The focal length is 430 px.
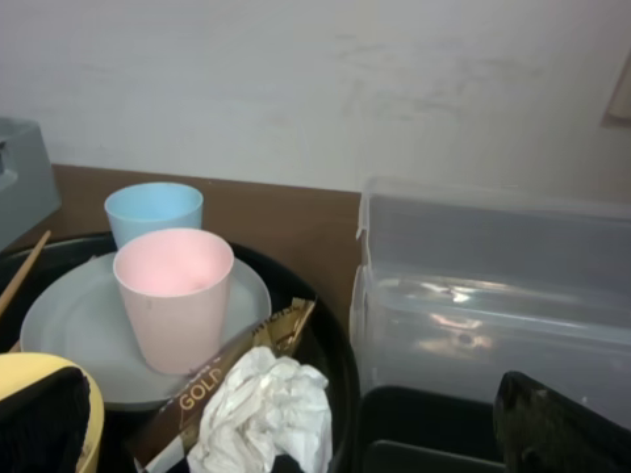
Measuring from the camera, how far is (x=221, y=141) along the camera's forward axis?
61.0cm

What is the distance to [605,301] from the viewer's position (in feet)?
1.418

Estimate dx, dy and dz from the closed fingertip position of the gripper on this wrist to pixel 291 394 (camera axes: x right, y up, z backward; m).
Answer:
(-0.009, -0.062, -0.164)

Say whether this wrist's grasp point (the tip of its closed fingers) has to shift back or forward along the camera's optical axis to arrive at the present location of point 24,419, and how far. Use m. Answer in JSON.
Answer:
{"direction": "back", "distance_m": 0.025}

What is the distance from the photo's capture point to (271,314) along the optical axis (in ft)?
1.087

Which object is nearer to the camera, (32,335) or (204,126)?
(32,335)

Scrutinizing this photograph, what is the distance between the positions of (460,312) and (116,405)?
0.214 m

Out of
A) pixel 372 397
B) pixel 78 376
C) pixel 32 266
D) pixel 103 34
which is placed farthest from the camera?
pixel 103 34

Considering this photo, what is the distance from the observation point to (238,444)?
23.2 cm

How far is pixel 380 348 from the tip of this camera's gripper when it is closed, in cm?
17.5

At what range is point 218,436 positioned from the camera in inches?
9.16

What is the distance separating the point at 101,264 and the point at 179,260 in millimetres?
119

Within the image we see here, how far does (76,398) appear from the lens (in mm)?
87

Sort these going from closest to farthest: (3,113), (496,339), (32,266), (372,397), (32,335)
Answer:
(496,339) → (372,397) → (32,335) → (32,266) → (3,113)

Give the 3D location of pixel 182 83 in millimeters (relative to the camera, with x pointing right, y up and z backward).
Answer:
(-183, 210, -572)

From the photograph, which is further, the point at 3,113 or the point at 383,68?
the point at 3,113

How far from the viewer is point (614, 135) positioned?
1.903 feet

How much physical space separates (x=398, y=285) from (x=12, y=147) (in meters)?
0.424

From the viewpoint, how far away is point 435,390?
0.895 ft

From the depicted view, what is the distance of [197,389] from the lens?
260 mm

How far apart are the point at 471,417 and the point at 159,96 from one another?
1.770 feet

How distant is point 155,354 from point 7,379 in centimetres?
8.6

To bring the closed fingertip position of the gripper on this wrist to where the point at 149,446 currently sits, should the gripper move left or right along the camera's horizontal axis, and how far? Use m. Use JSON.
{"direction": "left", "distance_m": 0.086}

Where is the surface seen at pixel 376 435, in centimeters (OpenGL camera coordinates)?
(3.9, -12.8, -27.7)

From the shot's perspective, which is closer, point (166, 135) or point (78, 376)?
point (78, 376)

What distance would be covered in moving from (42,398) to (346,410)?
0.228 m

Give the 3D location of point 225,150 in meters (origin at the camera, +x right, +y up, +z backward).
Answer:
(-0.132, 0.126, -0.617)
